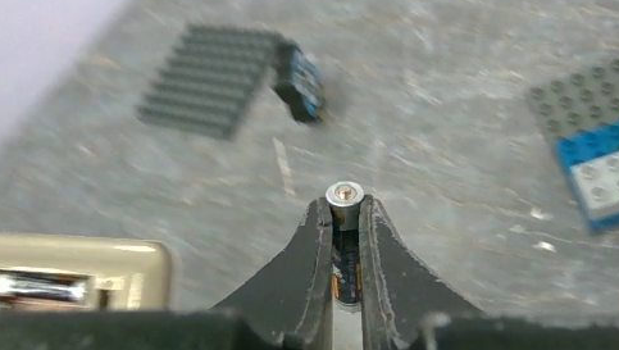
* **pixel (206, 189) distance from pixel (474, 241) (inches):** 9.9
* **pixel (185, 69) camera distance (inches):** 24.0
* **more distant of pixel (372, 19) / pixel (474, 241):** pixel (372, 19)
